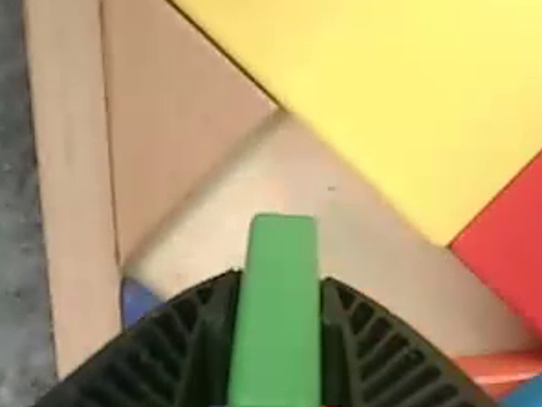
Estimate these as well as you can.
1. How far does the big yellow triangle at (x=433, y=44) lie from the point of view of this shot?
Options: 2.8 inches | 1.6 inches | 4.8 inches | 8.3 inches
4.8 inches
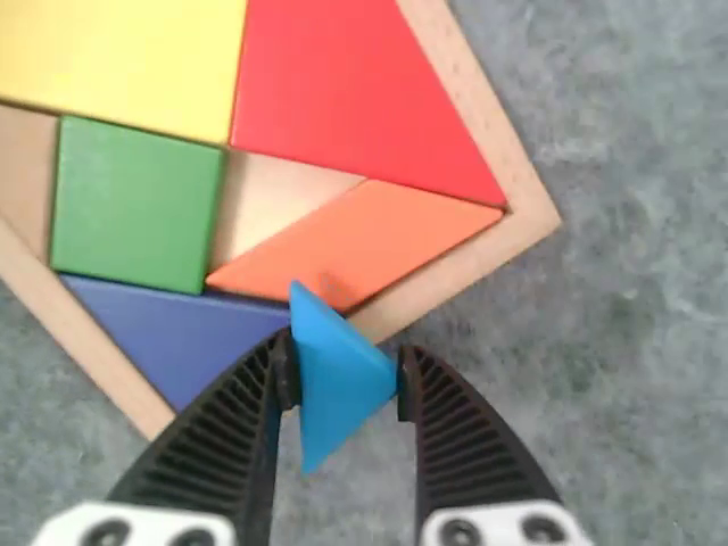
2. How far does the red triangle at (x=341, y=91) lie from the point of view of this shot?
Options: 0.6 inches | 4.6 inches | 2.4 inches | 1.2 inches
4.6 inches
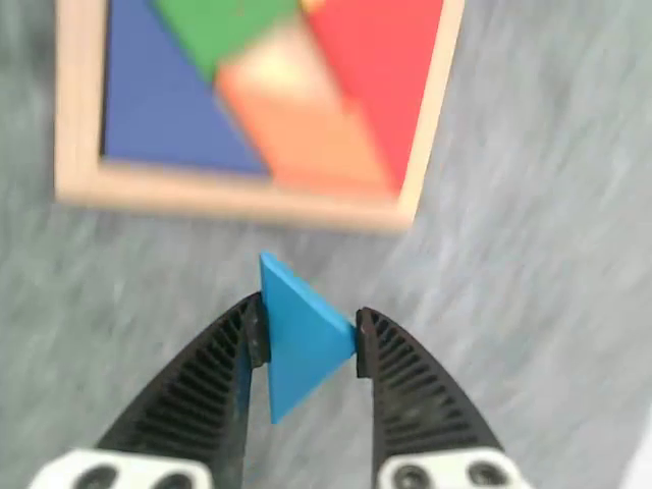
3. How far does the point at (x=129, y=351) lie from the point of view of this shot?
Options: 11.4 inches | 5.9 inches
5.9 inches
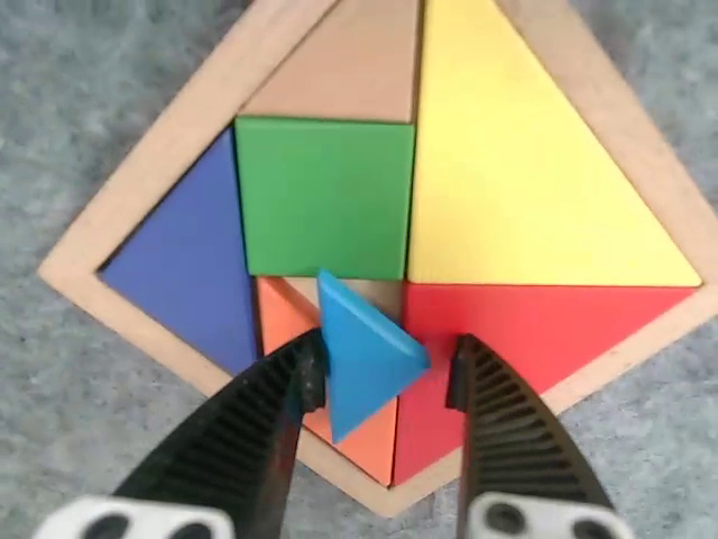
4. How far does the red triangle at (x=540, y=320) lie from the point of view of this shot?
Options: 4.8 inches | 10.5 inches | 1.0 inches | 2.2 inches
4.8 inches
